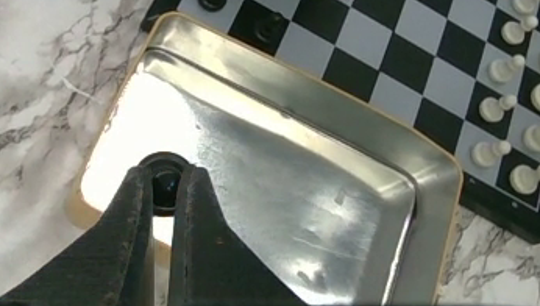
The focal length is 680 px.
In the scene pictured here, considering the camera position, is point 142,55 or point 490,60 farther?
point 490,60

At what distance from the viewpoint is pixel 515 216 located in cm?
43.7

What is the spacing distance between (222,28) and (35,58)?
10.9 centimetres

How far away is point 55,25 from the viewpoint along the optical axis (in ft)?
1.22

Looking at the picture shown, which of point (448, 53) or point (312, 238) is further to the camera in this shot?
point (448, 53)

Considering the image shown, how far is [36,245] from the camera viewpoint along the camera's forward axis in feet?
1.11

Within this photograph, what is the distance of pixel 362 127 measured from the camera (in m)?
0.40

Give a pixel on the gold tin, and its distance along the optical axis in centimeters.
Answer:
(317, 185), 40.5 centimeters

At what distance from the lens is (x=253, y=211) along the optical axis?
385 millimetres

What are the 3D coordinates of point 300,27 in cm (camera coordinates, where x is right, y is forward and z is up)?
(1.8, 41.5, 7.8)

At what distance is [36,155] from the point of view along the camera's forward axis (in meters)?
0.35

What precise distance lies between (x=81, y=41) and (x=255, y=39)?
102mm

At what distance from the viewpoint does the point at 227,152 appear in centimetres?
38.9

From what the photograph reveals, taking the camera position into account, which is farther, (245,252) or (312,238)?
(312,238)

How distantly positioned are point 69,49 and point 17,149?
6.5cm

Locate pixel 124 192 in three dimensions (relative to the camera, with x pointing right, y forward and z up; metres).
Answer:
(-0.027, 0.124, -0.007)

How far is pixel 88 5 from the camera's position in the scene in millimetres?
384

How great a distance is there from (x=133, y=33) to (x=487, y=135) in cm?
23.2
